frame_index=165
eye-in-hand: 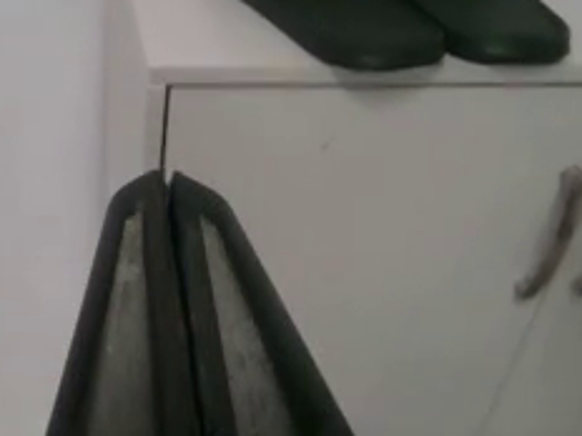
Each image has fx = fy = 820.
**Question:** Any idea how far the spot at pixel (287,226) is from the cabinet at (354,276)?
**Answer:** 5.2 centimeters.

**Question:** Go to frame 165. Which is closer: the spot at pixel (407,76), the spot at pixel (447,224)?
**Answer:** The spot at pixel (407,76).

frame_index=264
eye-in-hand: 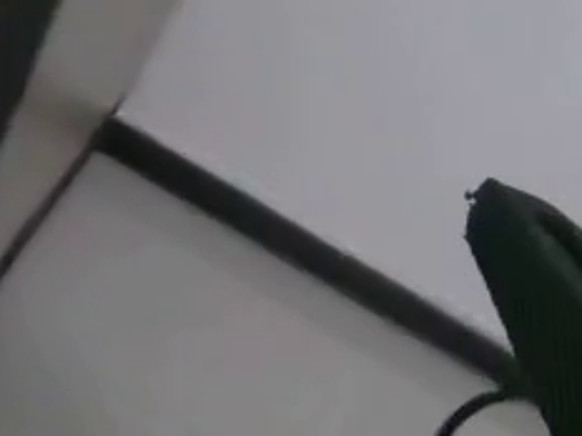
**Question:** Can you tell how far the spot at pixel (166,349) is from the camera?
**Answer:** 105.8 centimeters.

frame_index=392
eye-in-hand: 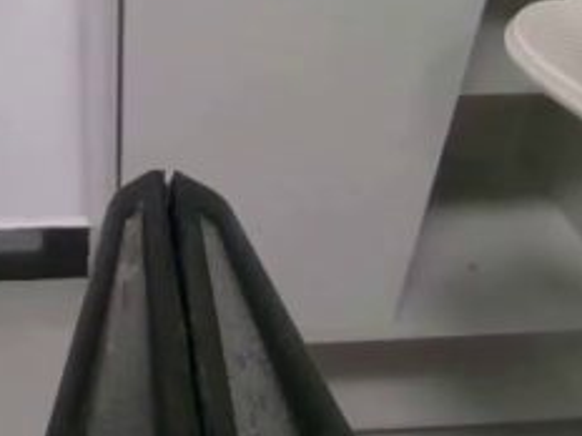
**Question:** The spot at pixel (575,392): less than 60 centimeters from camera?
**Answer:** No.

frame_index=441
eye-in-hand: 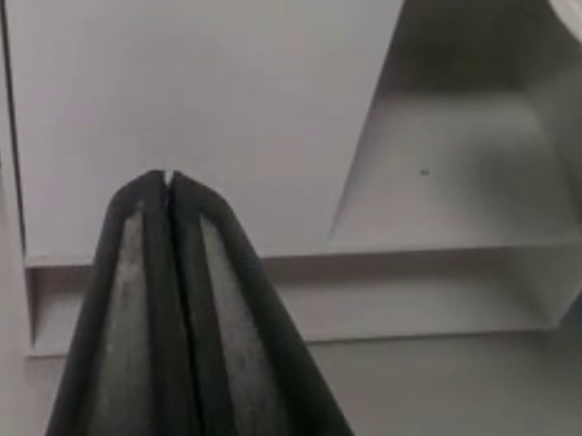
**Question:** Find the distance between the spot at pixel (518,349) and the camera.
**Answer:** 70.7 centimeters.

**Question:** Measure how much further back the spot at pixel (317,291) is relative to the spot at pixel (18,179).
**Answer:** 22.3 centimeters.

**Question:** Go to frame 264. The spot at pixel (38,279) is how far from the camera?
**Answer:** 97.8 centimeters.

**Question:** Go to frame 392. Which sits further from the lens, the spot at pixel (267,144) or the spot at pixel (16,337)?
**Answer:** The spot at pixel (16,337).

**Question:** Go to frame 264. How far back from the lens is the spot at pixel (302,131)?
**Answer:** 109.6 centimeters.

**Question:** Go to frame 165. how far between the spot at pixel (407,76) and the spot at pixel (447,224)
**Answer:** 8.6 centimeters.

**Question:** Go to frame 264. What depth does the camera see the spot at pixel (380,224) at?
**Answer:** 116.4 centimeters.

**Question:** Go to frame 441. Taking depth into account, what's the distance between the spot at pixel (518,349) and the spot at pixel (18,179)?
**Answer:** 43.6 centimeters.

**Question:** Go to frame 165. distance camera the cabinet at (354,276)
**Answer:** 41.3 centimeters.

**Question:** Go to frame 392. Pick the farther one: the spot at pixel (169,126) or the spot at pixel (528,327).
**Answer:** The spot at pixel (528,327).

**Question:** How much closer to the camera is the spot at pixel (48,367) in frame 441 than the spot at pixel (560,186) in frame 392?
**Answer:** 17.5 centimeters.

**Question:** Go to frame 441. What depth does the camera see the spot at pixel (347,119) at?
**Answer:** 48.5 centimeters.

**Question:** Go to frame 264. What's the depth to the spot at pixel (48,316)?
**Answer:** 95.9 centimeters.

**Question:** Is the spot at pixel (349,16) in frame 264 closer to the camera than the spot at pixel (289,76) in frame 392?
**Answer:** No.

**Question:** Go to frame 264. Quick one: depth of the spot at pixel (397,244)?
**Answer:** 117.7 centimeters.

